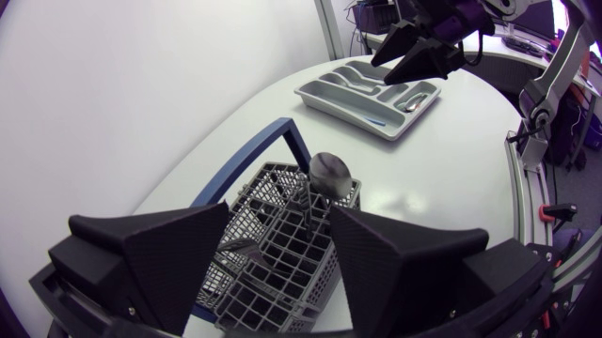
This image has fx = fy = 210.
Give me the depth of the point at (370, 59). (Unit: metres) Roughly is fine.

About 0.82 meters

closer one? the point at (250, 320) / the point at (148, 81)

The point at (250, 320)

Estimate the true distance between the spoon near (328, 174) and the point at (289, 164). (Unit: metres) Roughly is fine.

About 0.13 meters

Could you estimate how far the spoon near (328, 174) is from the camera? (Unit: metres) Roughly is fine.

About 0.18 meters

Work out how far the point at (370, 59) is from the point at (218, 114). (Unit: metres) Roughly is fine.

About 0.67 meters

Estimate depth: the point at (246, 244). (Unit: metres) Roughly is fine.

About 0.16 meters

Not the pixel distance, the real one: how far is the point at (250, 320) from the point at (367, 81)? (Unit: metres) Roughly is fine.

About 0.68 meters

